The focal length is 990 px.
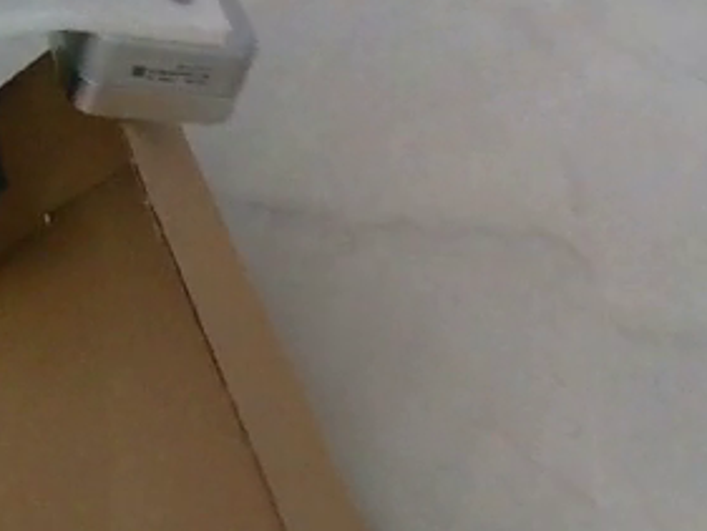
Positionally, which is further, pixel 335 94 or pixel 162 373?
pixel 335 94

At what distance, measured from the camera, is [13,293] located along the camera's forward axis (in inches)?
11.51

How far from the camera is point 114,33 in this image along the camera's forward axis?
0.714ft

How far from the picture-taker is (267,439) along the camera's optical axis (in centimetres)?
20.3

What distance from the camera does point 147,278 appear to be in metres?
0.275

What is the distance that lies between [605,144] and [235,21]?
126mm

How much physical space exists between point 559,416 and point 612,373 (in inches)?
0.76

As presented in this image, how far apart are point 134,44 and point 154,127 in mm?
29

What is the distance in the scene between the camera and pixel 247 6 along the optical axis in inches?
13.92

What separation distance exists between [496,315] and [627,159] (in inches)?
2.53

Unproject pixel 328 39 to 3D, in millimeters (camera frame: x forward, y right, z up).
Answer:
(340, -8, 77)

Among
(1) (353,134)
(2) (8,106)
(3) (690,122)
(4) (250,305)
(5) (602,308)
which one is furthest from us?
(1) (353,134)

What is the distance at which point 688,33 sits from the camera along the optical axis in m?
0.316

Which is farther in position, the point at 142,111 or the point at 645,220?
the point at 645,220

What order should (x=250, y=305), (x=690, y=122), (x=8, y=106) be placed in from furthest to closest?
(x=690, y=122) → (x=8, y=106) → (x=250, y=305)

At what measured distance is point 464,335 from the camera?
0.286 meters

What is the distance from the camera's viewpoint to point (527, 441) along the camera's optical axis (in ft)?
0.883

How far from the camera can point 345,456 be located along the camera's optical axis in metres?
0.277

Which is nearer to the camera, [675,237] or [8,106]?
[8,106]

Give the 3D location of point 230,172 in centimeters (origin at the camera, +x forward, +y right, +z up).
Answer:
(32.5, -4.0, 3.0)

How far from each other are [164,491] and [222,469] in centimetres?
1.8

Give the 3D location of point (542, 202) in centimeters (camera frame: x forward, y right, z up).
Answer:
(30.0, 5.7, 1.9)
